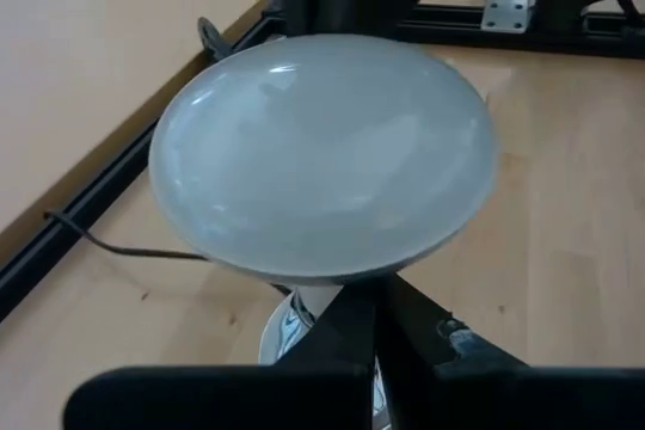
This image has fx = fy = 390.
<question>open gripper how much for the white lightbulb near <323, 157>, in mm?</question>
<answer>It measures about 91 millimetres.</answer>
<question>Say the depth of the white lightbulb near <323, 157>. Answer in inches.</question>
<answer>The camera is 4.0 inches from the white lightbulb near <323, 157>.</answer>
